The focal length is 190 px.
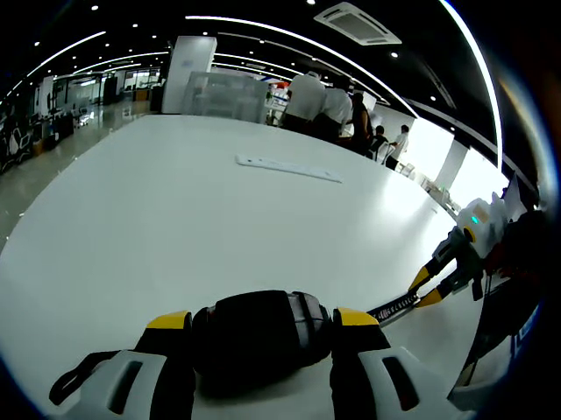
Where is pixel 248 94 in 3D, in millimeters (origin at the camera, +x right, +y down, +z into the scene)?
(-127, -732, 873)

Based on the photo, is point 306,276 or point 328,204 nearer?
point 306,276

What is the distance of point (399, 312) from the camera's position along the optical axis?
189 millimetres

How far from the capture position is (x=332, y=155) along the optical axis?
2.537 feet

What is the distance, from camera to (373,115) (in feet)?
14.786

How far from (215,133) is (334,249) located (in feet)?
1.753

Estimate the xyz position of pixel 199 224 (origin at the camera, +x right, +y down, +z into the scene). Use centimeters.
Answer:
(-9.0, 0.3, 22.3)

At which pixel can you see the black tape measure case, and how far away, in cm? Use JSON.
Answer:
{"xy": [259, 336], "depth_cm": 6.8}

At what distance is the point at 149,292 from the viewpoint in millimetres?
136

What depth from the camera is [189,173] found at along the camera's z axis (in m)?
0.311

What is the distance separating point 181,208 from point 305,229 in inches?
7.17

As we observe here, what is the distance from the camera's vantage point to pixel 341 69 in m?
3.677

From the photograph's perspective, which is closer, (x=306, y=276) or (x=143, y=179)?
(x=306, y=276)

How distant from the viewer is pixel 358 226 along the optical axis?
1.092 feet

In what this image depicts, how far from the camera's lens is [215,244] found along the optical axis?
8.11 inches

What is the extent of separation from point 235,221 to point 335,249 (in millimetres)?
148

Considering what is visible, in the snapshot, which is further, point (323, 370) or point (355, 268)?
point (355, 268)

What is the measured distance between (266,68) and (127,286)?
700.5 cm
